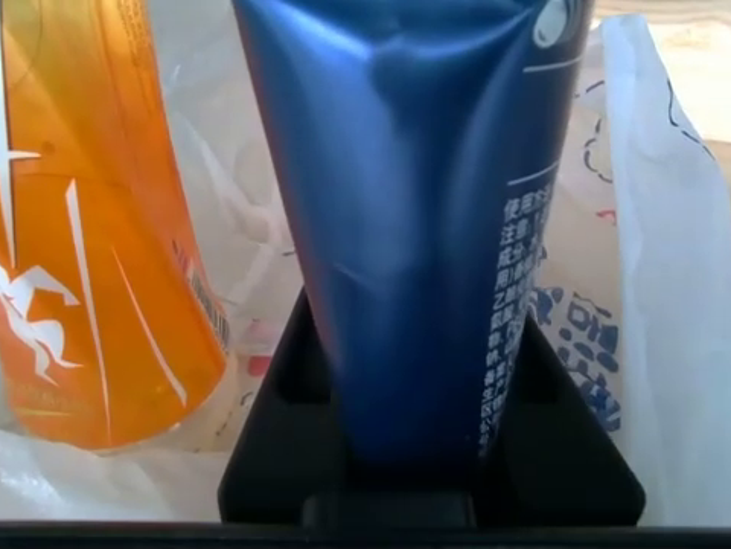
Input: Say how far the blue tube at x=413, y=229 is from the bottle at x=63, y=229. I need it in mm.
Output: 99
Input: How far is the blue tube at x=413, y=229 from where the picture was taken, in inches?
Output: 2.0
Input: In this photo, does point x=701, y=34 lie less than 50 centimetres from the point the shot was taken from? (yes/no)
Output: Yes
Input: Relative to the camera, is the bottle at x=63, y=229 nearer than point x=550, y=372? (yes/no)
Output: No
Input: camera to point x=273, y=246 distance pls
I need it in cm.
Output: 25.4
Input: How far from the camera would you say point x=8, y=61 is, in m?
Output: 0.093
